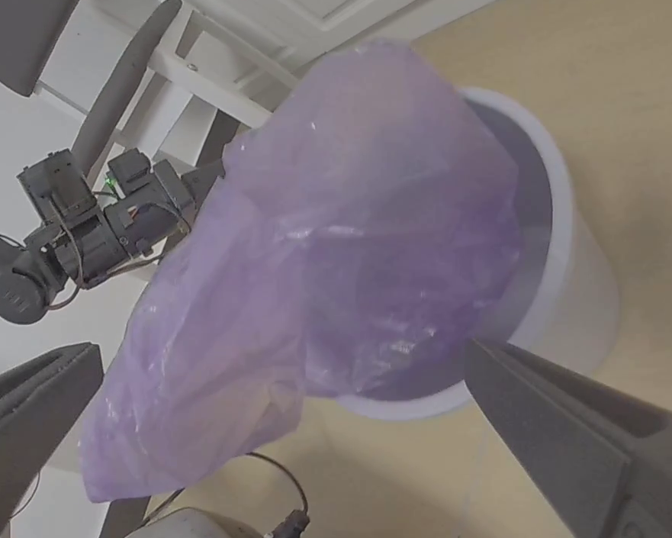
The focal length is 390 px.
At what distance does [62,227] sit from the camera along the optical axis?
11.84 inches

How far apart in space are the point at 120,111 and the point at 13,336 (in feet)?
2.720

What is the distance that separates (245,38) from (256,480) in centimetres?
88.4

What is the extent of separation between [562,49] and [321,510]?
69.5 centimetres

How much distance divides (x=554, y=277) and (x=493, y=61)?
49.1cm

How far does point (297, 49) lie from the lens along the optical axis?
77.6cm

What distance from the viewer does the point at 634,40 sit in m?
0.371

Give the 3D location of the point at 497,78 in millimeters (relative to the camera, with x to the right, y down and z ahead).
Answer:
(249, -264, 525)

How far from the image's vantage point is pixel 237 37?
2.357ft

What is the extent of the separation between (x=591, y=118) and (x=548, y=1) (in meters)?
0.227

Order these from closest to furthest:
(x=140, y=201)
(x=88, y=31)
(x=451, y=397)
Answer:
(x=451, y=397) < (x=140, y=201) < (x=88, y=31)

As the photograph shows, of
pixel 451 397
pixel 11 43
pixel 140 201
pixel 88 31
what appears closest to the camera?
pixel 451 397

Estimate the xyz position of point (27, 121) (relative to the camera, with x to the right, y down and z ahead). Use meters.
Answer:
(-0.801, -0.339, 0.785)

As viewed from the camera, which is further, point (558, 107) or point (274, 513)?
point (274, 513)

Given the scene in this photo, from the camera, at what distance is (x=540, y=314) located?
0.184m

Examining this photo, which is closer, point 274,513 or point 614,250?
point 614,250

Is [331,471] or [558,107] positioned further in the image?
[331,471]

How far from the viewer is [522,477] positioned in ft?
1.237

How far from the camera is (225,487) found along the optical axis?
2.287ft

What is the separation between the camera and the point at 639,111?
363mm

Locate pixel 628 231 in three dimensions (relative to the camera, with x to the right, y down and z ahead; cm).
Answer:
(29.3, -2.0, 36.0)

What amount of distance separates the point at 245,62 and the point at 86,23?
1.558ft

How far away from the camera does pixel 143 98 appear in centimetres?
41.3
